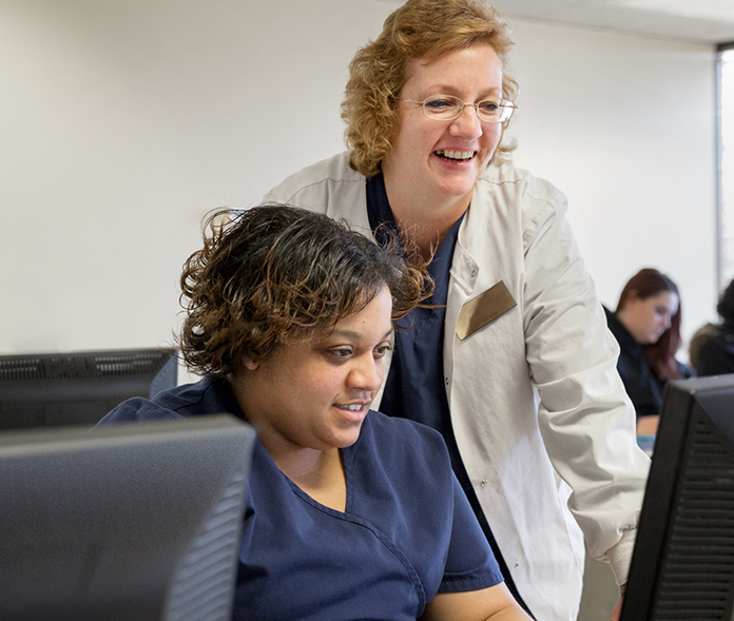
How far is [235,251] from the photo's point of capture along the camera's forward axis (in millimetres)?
1211

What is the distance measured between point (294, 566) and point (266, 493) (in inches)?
3.9

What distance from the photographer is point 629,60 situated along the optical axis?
6.52 metres

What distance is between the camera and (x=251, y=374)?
121cm

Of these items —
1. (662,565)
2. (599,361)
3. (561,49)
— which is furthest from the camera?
(561,49)

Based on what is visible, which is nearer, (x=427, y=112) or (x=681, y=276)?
(x=427, y=112)

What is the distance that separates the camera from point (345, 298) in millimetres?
1171

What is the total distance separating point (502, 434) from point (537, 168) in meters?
4.78

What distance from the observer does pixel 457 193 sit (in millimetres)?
1550

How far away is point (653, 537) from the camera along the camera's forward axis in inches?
29.2

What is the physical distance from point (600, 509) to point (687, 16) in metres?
5.44

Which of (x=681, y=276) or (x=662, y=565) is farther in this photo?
(x=681, y=276)

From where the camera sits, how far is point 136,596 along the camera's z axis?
0.53 metres

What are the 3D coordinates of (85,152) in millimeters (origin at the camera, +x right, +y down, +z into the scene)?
(-1125, -633, 3563)

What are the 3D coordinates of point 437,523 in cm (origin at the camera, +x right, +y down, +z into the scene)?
(10, 29, 122)

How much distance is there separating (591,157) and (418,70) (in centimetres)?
507

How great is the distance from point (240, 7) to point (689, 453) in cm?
344

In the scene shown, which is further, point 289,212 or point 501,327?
point 501,327

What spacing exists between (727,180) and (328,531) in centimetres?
663

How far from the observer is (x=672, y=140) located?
675 centimetres

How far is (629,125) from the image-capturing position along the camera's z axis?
21.4 feet

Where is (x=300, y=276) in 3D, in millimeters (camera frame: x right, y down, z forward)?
(-88, -44, 1164)

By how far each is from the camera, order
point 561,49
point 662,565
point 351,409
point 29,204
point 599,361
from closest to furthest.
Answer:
point 662,565, point 351,409, point 599,361, point 29,204, point 561,49
